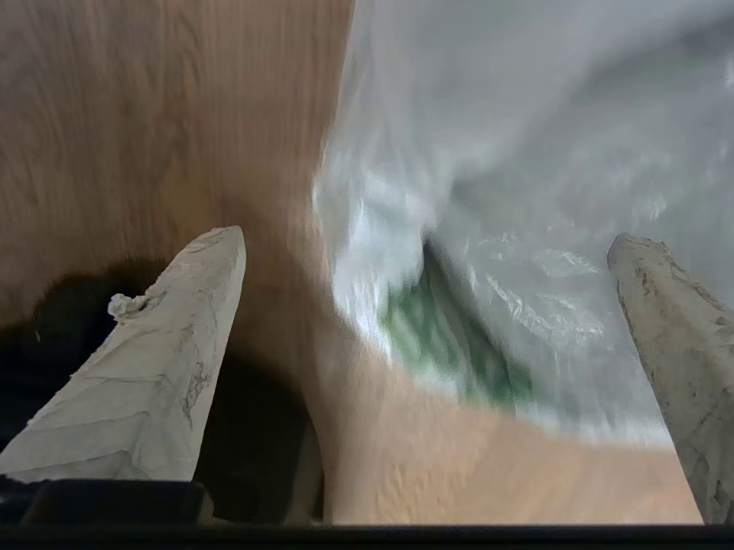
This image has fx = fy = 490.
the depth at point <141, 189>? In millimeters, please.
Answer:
502 millimeters.
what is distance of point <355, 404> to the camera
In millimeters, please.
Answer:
662 millimeters.
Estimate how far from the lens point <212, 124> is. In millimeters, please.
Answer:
458 millimeters.
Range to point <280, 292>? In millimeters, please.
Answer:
563 millimeters.
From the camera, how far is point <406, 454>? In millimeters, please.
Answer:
713 millimeters.
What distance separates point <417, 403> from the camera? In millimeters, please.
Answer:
653 millimeters.
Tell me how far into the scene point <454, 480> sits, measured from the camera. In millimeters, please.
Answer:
739 millimeters.
